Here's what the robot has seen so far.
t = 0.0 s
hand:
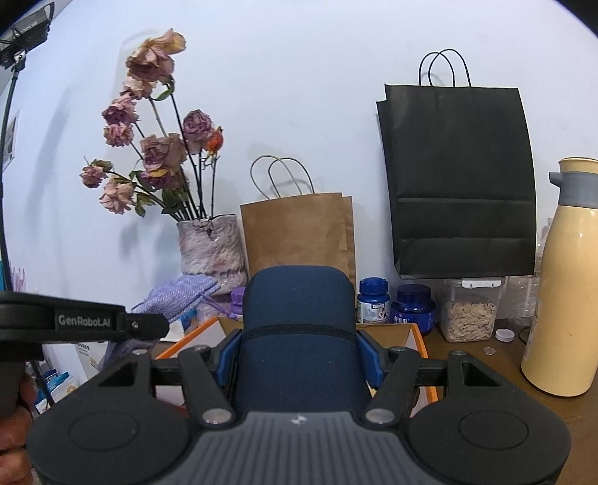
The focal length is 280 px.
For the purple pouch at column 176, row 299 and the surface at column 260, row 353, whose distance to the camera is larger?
purple pouch at column 176, row 299
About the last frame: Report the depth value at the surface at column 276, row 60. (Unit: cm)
47.9
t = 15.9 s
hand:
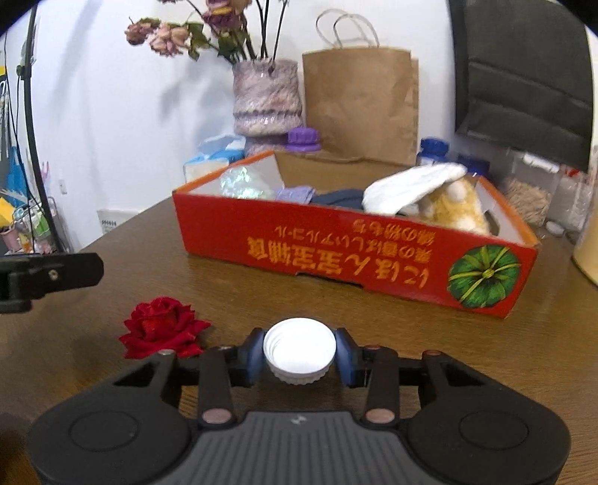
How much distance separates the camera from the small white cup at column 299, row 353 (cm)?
12.3
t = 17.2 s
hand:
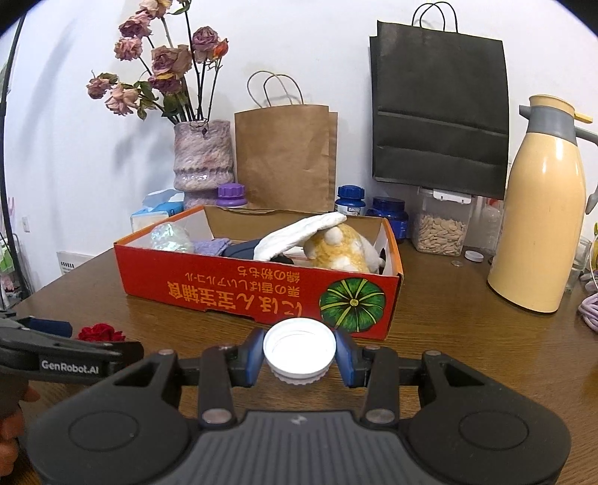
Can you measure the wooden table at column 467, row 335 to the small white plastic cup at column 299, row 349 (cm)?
22.7
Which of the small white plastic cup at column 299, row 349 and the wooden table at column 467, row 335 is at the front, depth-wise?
small white plastic cup
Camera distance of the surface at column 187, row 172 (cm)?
50.2
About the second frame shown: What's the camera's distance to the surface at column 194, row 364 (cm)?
8.9
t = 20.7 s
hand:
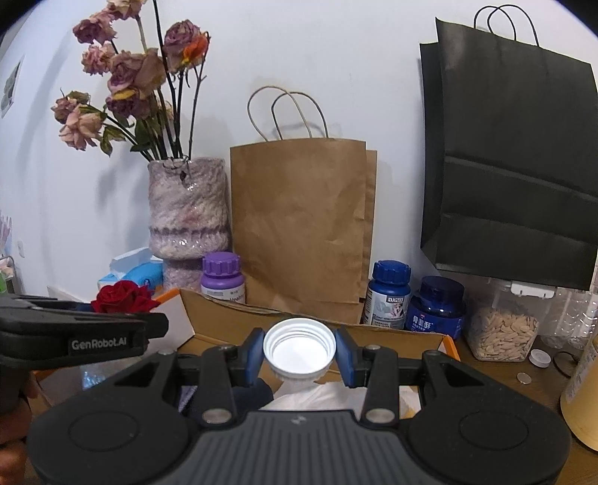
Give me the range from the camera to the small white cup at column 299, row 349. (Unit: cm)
13.0
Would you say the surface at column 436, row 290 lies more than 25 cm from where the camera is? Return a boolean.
True
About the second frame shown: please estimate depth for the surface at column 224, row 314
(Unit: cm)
20.6
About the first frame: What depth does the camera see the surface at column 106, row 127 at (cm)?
40.9
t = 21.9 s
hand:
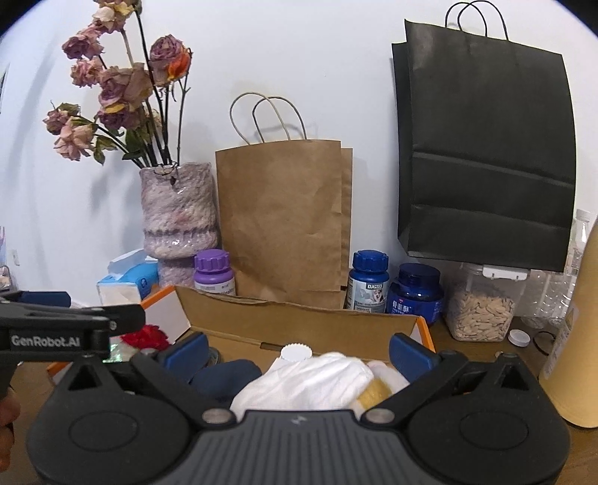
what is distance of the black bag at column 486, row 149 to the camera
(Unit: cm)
25.8
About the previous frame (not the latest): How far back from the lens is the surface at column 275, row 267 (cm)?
38.6
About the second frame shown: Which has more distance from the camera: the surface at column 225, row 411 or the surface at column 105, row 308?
surface at column 105, row 308
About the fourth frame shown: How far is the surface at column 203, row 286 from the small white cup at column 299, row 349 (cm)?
27.0
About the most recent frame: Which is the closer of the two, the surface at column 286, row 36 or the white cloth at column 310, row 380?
white cloth at column 310, row 380
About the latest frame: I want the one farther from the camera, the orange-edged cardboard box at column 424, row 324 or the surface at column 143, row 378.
orange-edged cardboard box at column 424, row 324
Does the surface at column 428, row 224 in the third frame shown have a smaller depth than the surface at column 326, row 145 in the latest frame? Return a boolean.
False
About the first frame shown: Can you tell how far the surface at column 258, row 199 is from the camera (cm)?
56.8
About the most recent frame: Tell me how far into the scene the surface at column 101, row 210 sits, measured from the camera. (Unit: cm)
57.0
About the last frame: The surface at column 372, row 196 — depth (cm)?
42.0
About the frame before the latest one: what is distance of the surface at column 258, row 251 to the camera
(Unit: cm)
39.6
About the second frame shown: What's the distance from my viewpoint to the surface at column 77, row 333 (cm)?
18.0
